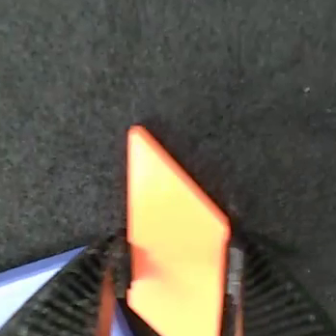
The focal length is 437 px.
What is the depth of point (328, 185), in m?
0.115
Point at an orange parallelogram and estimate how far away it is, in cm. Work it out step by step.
Location: (173, 221)
Edge pixels: (131, 252), (227, 252)
Span in the image = 227 − 131 = 96 px
Actual span ≈ 2.6 cm
Distance = focal length × actual span ÷ span in the image = 437 × 2.6 ÷ 96 = 11.8 cm
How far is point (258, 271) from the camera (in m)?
0.107
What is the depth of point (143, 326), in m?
0.133
